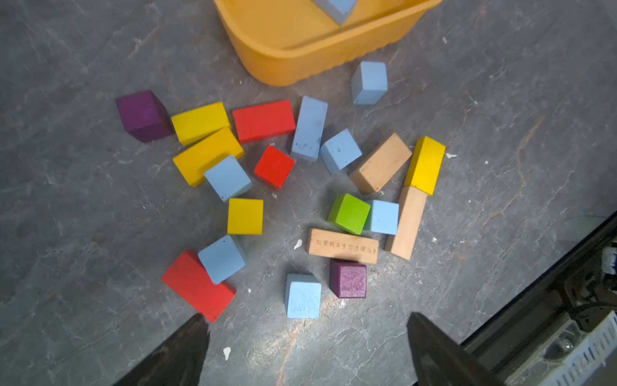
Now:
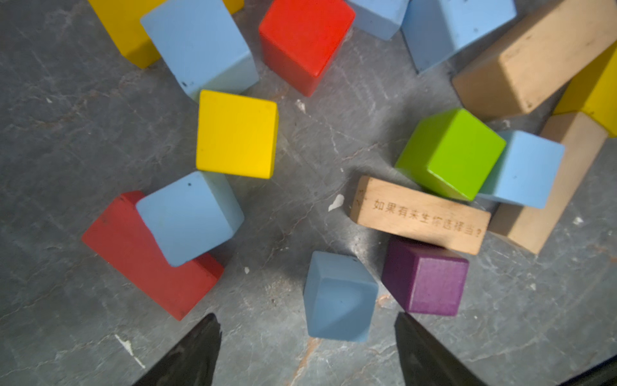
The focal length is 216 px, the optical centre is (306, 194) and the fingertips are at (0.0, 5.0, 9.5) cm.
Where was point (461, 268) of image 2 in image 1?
[363, 270]
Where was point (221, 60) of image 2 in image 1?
[238, 186]
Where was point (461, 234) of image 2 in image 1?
[365, 253]
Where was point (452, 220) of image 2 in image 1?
[358, 246]
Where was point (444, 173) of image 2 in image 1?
[344, 223]
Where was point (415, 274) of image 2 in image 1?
[340, 276]
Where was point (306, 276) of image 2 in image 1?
[284, 290]
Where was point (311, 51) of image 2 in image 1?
[277, 177]
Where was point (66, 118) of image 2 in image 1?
[152, 215]
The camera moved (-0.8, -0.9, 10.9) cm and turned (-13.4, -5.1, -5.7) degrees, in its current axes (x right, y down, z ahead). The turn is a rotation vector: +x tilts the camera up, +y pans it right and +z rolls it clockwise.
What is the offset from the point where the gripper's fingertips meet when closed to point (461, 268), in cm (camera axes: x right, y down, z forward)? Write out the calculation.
Same point in image 1: (363, 270)
Lens distortion: small
With the camera's turn undone = (363, 270) rotated by (13.4, 5.1, 5.7) degrees = (375, 224)
Shift in x = 375 - 461 = -86 px
Pixels from centre = 375 - 306 = 69 px
Depth = (focal length * move right - pixels from centre * move ahead) / shift = (216 * (-0.8) - 69 * 10.9) / (-86) = (-172.8 - 752.1) / (-86) = -924.9 / (-86) = 10.8 cm
Right of the camera ~ 7.8 cm
Down from the camera ~ 3.5 cm
From the fingertips = (right, down, depth) - fingertips = (7.8, 3.5, 10.8) - (0.0, 5.0, 9.5) = (7.8, -1.5, 1.3) cm
Would the fingertips close on that exact spot? no
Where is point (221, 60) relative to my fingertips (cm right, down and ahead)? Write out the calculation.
Same point in image 1: (238, 186)
Lens distortion: small, but non-square pixels can throw off triangulation
Estimated depth ~ 8.4 cm
Right of the camera ~ -3.3 cm
Down from the camera ~ -4.8 cm
From the fingertips = (right, down, depth) - fingertips = (-3.3, -4.8, 8.4) - (0.0, 5.0, 9.5) = (-3.3, -9.8, -1.1) cm
Would the fingertips close on that exact spot? no
